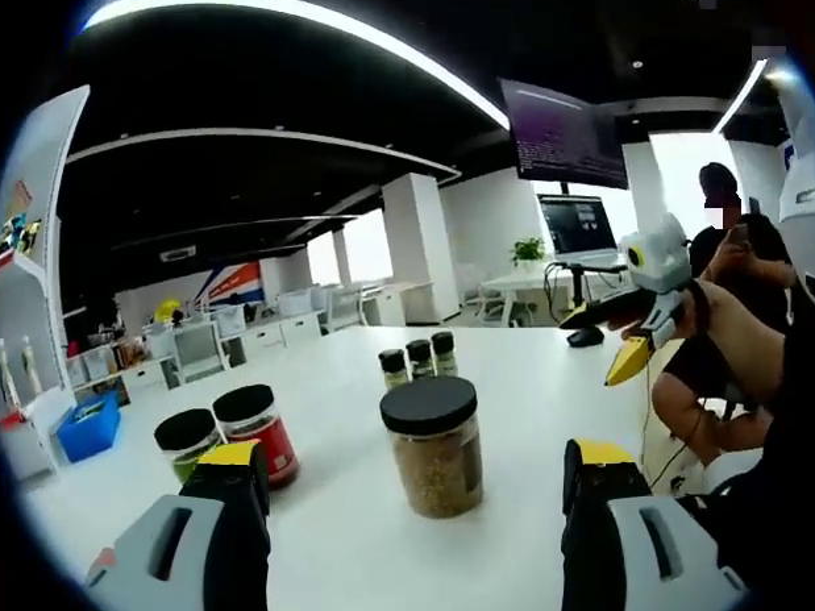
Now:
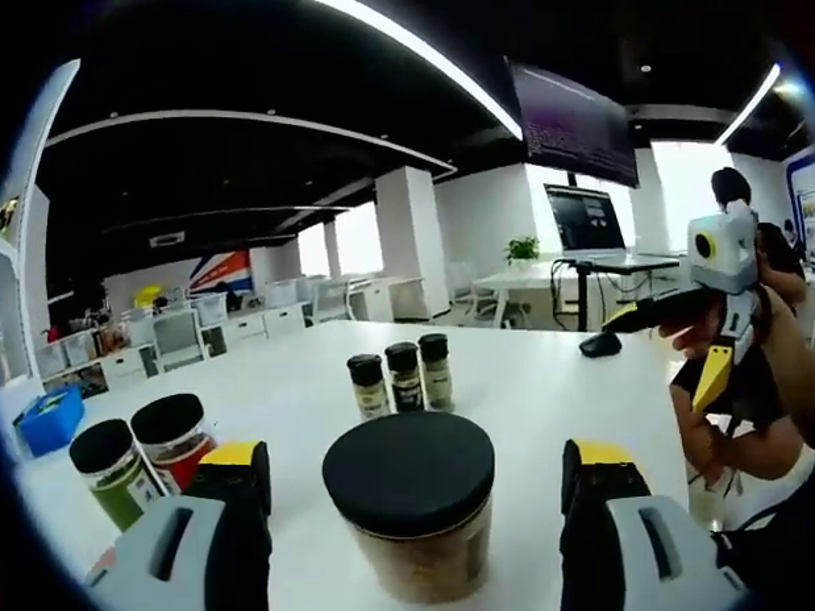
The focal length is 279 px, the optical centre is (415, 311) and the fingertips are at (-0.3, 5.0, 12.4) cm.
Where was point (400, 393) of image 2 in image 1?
[418, 377]
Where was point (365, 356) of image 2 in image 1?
[391, 350]
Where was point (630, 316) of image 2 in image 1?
[580, 316]
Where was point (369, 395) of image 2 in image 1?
[395, 380]
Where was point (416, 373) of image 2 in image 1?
[430, 362]
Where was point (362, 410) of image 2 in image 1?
[390, 388]
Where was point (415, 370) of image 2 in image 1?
[429, 360]
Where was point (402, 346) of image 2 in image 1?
[418, 343]
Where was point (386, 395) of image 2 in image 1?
[407, 380]
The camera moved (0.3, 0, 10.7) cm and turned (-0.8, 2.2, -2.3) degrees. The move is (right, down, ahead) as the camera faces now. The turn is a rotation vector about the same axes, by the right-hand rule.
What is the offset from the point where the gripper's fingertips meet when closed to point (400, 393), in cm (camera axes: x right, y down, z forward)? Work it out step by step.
In image 1: (418, 377)
Lens distortion: small
With the camera's turn undone = (418, 377) rotated by (0.8, -2.2, 2.3) degrees = (405, 373)
Parallax in y = 373 - 393 = -20 px
Pixels from centre = 373 - 311 = 62 px
Depth = (focal length × move down - pixels from centre × move ahead) / parallax = (279 × 0 - 62 × 10.7) / (-20) = (0 - 663.4) / (-20) = -663.4 / (-20) = 33.2 cm
Right of the camera ≈ -1.8 cm
Down from the camera ≈ 9.9 cm
From the fingertips = (right, down, depth) - fingertips = (-1.8, 9.9, 33.2) - (-0.3, 5.0, 12.4) = (-1.5, 4.9, 20.8) cm
Between the fingers? no
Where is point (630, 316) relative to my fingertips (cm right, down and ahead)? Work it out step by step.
In image 1: (580, 316)
Lens distortion: too large to triangulate
Depth ≈ 23.3 cm
Right of the camera ≈ 22.9 cm
Down from the camera ≈ 0.5 cm
From the fingertips = (right, down, depth) - fingertips = (22.9, 0.5, 23.3) - (-0.3, 5.0, 12.4) = (23.2, -4.5, 10.9) cm
Between the fingers? no
